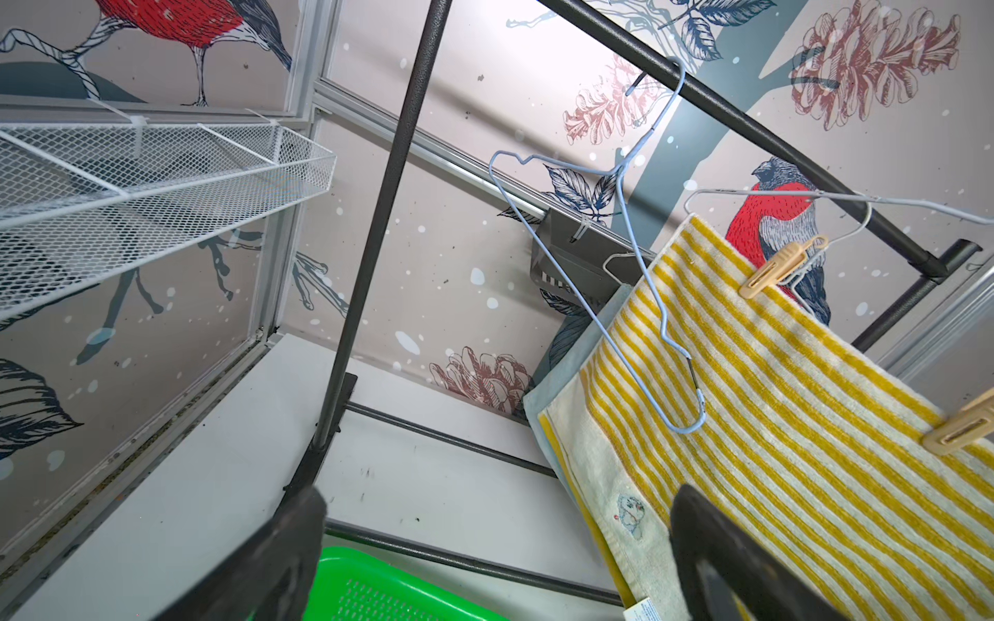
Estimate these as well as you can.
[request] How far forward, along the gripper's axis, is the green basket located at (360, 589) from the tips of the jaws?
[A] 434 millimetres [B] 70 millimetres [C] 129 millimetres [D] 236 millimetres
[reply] [C]
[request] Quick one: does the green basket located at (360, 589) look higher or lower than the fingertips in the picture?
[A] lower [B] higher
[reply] [A]
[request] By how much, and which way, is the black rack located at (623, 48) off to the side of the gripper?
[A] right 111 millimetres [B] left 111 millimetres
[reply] [A]
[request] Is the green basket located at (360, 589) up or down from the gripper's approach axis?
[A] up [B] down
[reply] [B]
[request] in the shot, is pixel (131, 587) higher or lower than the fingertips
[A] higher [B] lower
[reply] [B]
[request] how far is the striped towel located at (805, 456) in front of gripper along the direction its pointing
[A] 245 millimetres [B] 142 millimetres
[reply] [B]
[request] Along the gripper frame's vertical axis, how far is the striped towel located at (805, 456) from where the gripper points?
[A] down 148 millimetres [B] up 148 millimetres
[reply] [A]
